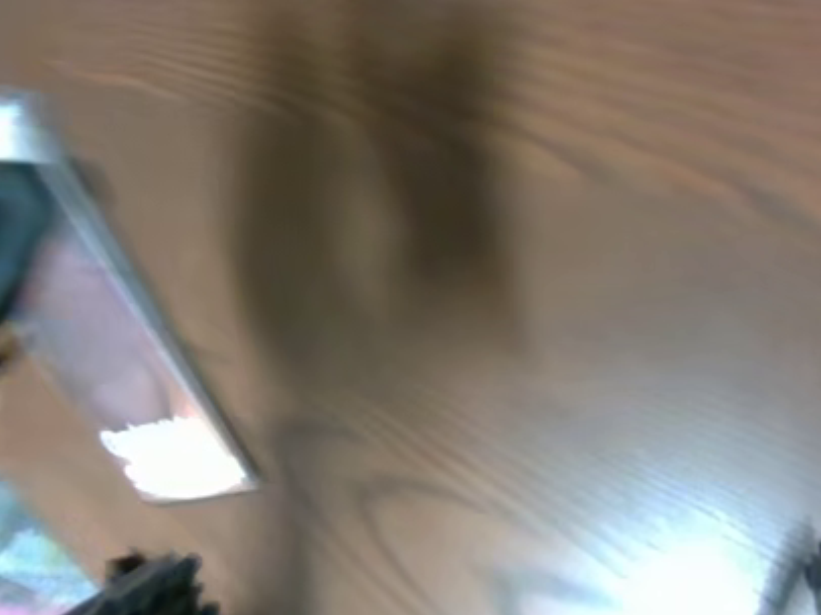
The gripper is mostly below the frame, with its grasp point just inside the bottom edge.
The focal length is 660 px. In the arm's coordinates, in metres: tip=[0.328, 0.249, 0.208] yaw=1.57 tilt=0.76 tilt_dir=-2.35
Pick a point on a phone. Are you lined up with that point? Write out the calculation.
Phone: at (120, 361)
Spot straight below the gripper: (780, 477)
Gap right in the image ≈ -0.195 m
Gap up in the image ≈ 0.044 m
Image right, in the arm's axes = (cos(yaw), sin(yaw)) = (cos(1.57), sin(1.57)) = (0.001, 1.000)
Image up, in the arm's axes = (-sin(yaw), cos(yaw)) = (-1.000, 0.001)
Move = gap right × image right + gap up × image up = -0.195 × (0.001, 1.000) + 0.044 × (-1.000, 0.001) = (-0.044, -0.195) m
New position = tip + move = (0.328, 0.249) + (-0.044, -0.195) = (0.284, 0.054) m
Length of the move = √((-0.044)² + (-0.195)²) = 0.200 m
Lined up (within 0.02 m)? 0.200 ≥ 0.02, so no
